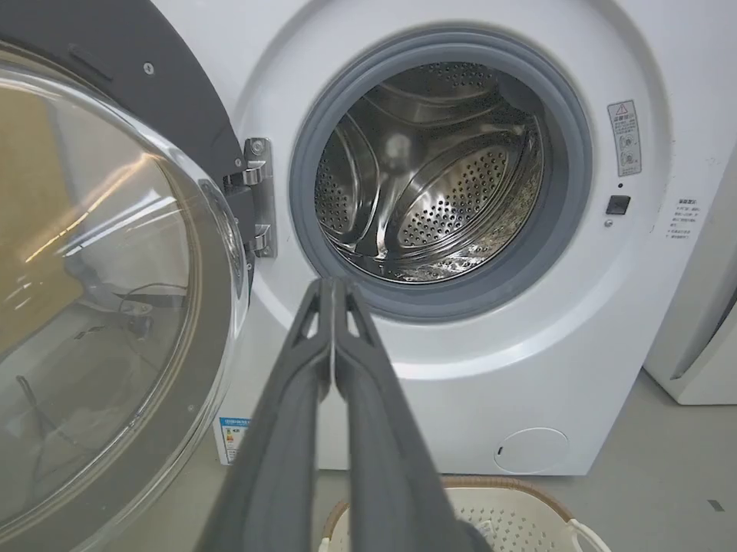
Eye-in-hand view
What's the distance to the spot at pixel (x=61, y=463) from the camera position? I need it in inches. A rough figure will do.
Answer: 10
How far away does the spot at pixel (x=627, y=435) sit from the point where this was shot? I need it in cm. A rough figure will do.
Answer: 74
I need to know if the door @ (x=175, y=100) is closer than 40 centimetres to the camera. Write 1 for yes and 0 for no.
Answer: 1
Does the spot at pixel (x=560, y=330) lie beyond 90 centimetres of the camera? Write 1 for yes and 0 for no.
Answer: 0
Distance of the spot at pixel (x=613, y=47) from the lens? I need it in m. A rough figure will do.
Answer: 0.36
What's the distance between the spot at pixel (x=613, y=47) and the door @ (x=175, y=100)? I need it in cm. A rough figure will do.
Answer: 40
